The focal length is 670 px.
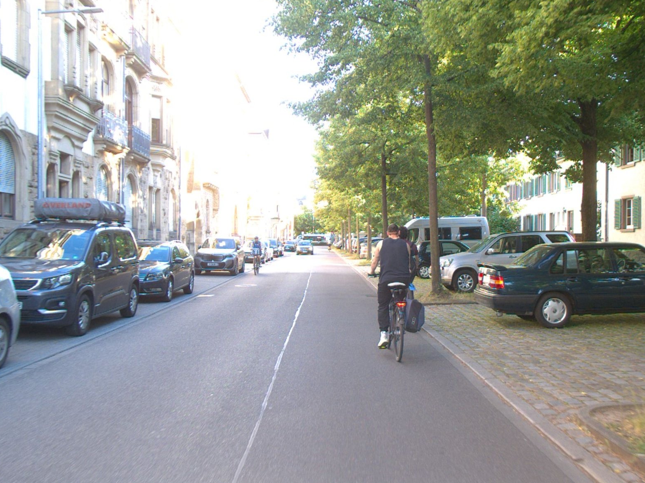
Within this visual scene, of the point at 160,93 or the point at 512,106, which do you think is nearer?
the point at 512,106

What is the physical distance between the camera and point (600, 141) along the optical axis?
21.4 m

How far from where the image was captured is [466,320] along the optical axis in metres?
12.8

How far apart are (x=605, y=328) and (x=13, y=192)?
14.3m

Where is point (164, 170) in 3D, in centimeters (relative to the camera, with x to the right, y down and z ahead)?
(-758, -326, 3238)

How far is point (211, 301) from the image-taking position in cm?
1746

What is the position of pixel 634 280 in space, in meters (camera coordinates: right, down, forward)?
(5.39, 0.64, 11.36)

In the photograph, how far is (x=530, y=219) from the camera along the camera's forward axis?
51.7 meters

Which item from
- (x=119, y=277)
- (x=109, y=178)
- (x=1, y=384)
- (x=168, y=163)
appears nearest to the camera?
(x=1, y=384)

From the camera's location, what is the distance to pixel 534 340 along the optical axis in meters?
10.1

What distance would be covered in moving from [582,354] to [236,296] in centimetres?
1175

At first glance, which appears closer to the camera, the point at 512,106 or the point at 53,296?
the point at 53,296

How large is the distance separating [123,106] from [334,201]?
1246 inches

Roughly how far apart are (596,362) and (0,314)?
7223mm

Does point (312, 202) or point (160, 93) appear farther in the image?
point (312, 202)

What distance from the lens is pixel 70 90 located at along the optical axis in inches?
745

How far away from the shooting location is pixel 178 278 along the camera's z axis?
18.1 m

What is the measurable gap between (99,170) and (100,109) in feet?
8.56

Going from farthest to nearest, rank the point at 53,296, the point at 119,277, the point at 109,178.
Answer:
1. the point at 109,178
2. the point at 119,277
3. the point at 53,296

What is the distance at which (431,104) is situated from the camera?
16.9 meters

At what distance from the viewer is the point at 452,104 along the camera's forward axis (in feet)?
54.5

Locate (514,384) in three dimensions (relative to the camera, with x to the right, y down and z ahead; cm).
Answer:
(209, 148, 717)

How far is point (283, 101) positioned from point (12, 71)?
6803 mm
